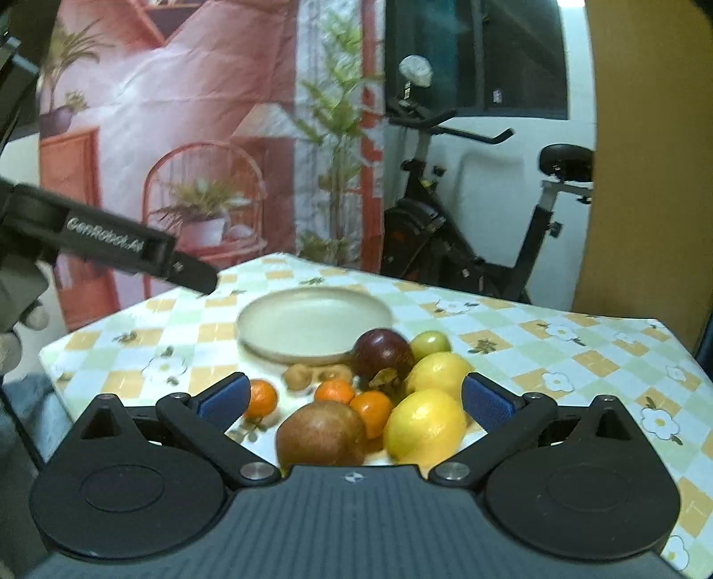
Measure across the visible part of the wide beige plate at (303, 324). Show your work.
Real size ≈ 18.7 cm
Edge pixels: (237, 328), (392, 323)
Size in the image = √((392 - 237)² + (328 - 323)²) = 155 px
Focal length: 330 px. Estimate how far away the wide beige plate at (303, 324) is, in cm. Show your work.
Depth = focal length · real size / size in the image = 330 · 18.7 / 155 = 39.8 cm
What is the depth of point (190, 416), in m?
0.074
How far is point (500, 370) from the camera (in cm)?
33.5
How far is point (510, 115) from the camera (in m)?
1.143
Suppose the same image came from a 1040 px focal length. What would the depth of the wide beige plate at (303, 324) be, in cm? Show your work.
Depth = focal length · real size / size in the image = 1040 · 18.7 / 155 = 125.5 cm
